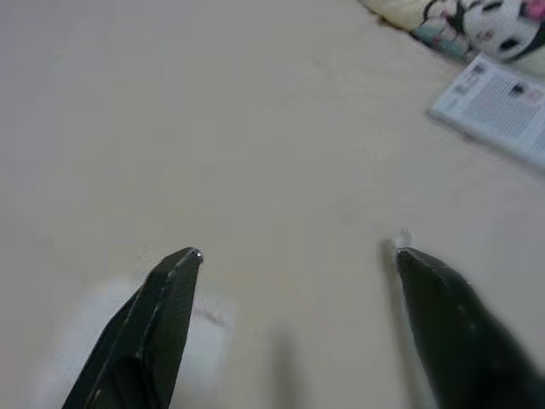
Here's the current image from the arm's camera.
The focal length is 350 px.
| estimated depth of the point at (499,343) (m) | 0.068 |
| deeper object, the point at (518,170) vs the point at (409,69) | point at (409,69) |
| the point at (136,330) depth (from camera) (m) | 0.070 |
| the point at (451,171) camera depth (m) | 0.371 |
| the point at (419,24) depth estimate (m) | 0.540 |
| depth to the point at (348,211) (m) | 0.305 |
